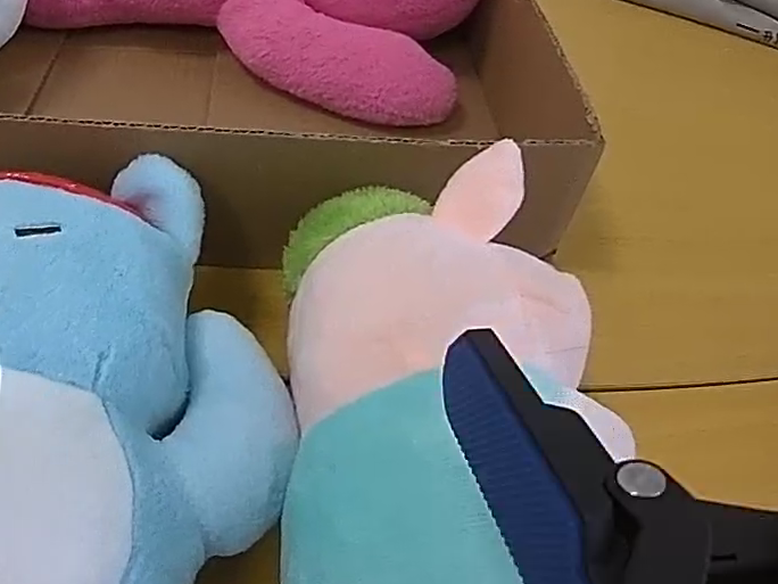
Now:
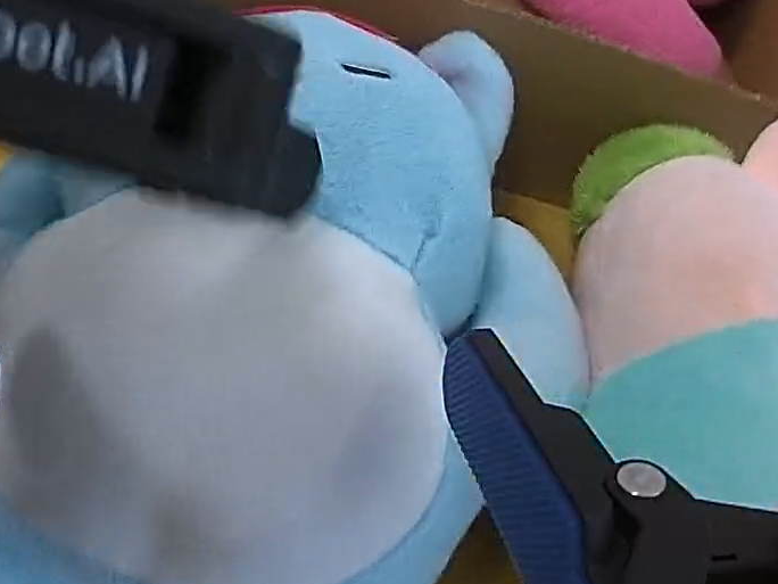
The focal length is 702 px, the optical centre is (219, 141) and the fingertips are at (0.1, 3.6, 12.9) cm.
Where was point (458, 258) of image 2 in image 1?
[140, 368]
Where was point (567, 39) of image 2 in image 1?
[246, 139]
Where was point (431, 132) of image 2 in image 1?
[100, 269]
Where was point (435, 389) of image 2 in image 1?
[122, 480]
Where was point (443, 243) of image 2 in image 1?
[117, 361]
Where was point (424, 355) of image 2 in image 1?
[111, 455]
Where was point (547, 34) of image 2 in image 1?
[229, 138]
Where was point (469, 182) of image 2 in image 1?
[144, 300]
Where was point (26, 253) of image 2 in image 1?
out of view
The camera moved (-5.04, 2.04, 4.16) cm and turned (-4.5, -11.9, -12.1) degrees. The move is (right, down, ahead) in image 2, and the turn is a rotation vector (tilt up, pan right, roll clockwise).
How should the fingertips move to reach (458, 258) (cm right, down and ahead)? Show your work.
In image 1: (140, 368)
Lens distortion: too large to triangulate
Depth ≈ 15.6 cm
Right of the camera ≈ 5.6 cm
Down from the camera ≈ 2.7 cm
Offset = (right, down, depth) − fingertips = (5.6, 2.7, 15.6) − (0.1, 3.6, 12.9) = (5.5, -0.9, 2.7) cm
Between the fingers? no
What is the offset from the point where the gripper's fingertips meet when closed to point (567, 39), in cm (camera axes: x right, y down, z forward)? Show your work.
In image 1: (246, 139)
Lens distortion: too large to triangulate
Depth ≈ 20.7 cm
Right of the camera ≈ 11.3 cm
Down from the camera ≈ -3.3 cm
Offset = (right, down, depth) − fingertips = (11.3, -3.3, 20.7) − (0.1, 3.6, 12.9) = (11.2, -6.9, 7.8) cm
Between the fingers? no
